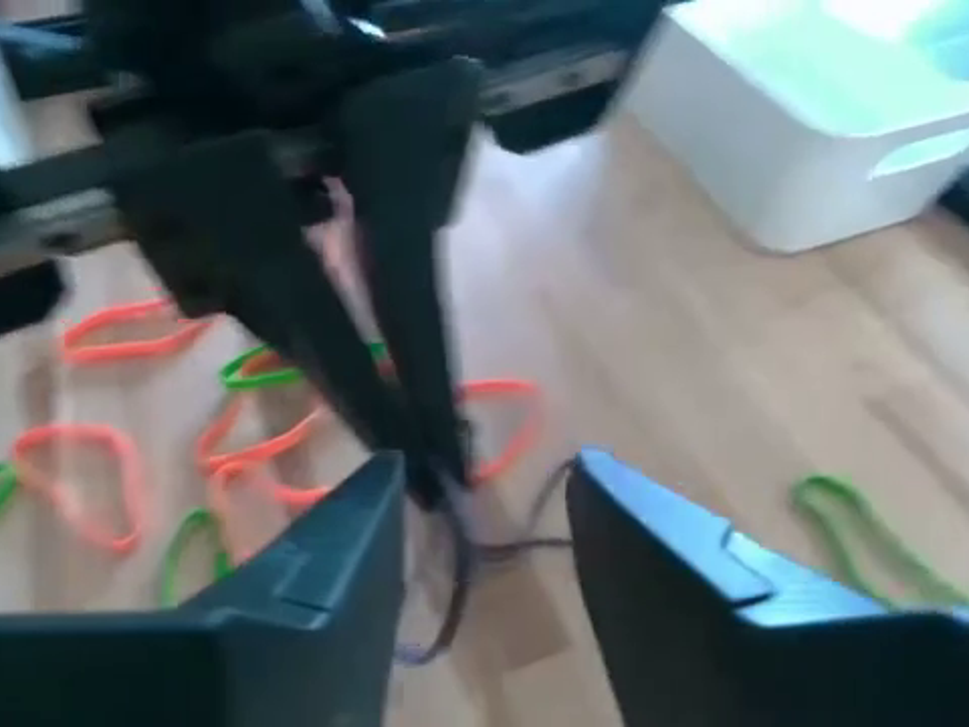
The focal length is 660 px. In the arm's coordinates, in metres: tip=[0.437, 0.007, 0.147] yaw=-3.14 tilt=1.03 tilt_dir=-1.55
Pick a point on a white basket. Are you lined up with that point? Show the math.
White basket: pixel (820, 130)
Where the gripper would land, going straight down: (469, 688)
Offset right in the image ≈ 0.162 m
Offset up in the image ≈ 0.213 m
Image right, in the arm's axes = (cos(yaw), sin(yaw)) = (cos(-3.14), sin(-3.14)) = (-1.000, -0.002)
Image up, in the arm's axes = (-sin(yaw), cos(yaw)) = (0.002, -1.000)
Move = offset right × image right + offset up × image up = 0.162 × (-1.000, -0.002) + 0.213 × (0.002, -1.000) = (-0.162, -0.213) m
New position = tip + move = (0.437, 0.007) + (-0.162, -0.213) = (0.275, -0.206) m
Distance to move = √((-0.162)² + (-0.213)²) = 0.268 m
Lined up (within 0.02 m)? 0.268 ≥ 0.02, so no
